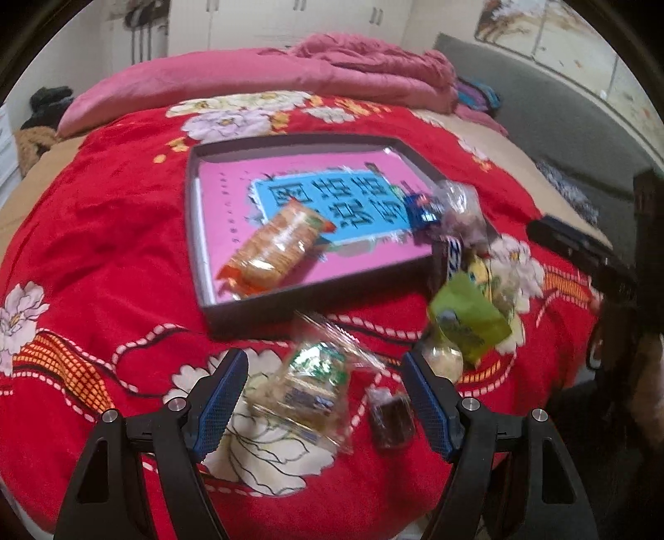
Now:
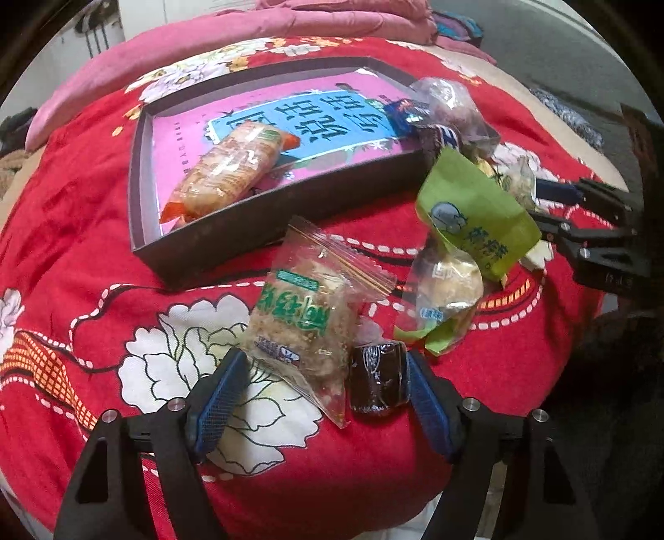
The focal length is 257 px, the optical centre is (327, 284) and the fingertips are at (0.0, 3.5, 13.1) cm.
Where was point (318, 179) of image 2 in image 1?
[352, 276]
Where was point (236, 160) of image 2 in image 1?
[287, 242]
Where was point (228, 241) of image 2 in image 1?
[276, 310]
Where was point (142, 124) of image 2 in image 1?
[191, 166]
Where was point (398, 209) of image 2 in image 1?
[406, 300]
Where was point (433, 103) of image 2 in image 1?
[446, 207]
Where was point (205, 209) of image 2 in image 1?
[259, 281]
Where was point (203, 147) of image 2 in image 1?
[248, 209]
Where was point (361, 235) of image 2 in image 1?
[375, 320]
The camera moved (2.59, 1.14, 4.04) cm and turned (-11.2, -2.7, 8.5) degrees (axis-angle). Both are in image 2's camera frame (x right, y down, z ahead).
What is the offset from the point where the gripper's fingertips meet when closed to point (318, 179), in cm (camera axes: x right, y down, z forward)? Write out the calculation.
Same point in image 1: (352, 276)
Lens distortion: small
Corrected for the turn = (352, 276) rotated by (11.2, 2.7, -8.5) degrees = (360, 220)
Disparity in x = 360 - 318 = 42 px
Pixels from centre = 360 - 327 = 33 px
Depth = (focal length * move right - pixels from centre * move ahead) / disparity = (257 * 2.59 - 33 * 4.04) / 42 = (665.63 - 133.32) / 42 = 532.31 / 42 = 12.7 cm
Right of the camera: about -0.5 cm
Down from the camera: about -5.5 cm
From the fingertips = (right, down, depth) - fingertips = (-0.5, -5.5, 12.7) - (0.0, 3.5, 13.1) = (-0.5, -9.0, -0.4) cm
Is that point where the fingertips would close? no
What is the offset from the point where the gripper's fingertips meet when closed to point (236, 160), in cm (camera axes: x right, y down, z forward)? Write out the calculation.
Same point in image 1: (287, 242)
Lens distortion: too large to triangulate
Depth by eye: about 13.0 cm
Right of the camera: about -5.3 cm
Down from the camera: about -7.2 cm
From the fingertips = (right, down, depth) - fingertips = (-5.3, -7.2, 13.0) - (0.0, 3.5, 13.1) = (-5.3, -10.7, -0.1) cm
Is that point where the fingertips would close? no
